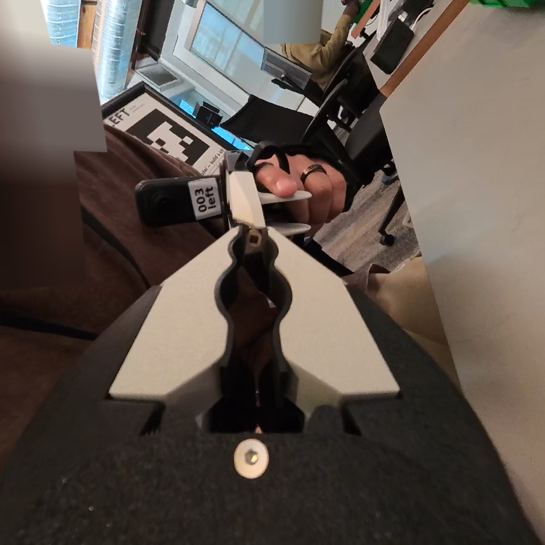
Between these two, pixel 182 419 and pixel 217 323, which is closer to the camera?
pixel 182 419

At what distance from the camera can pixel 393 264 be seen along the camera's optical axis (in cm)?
145.0

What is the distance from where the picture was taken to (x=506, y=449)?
0.137 metres

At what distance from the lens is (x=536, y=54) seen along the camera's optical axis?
27.1 cm

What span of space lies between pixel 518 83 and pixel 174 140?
59.7 centimetres

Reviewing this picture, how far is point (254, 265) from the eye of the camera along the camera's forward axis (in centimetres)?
31.6

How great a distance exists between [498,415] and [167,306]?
0.161 metres

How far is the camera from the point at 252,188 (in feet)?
0.583

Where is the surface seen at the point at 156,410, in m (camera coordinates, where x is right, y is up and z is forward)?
(-0.025, -0.029, 0.061)

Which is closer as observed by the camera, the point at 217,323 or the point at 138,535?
the point at 138,535

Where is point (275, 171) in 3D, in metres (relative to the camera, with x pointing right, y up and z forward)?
(0.001, 0.071, 0.199)

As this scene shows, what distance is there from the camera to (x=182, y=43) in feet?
14.394

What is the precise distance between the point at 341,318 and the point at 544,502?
4.53 inches

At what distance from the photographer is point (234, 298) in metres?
0.108

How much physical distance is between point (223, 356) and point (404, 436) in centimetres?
4.1

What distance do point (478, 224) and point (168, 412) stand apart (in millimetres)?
243

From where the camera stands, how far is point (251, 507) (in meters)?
0.046

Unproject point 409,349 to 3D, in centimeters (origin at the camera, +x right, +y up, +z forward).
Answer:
(3.5, -1.9, 7.7)

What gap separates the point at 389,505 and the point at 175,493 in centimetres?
3.3

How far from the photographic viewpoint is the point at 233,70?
15.210 feet
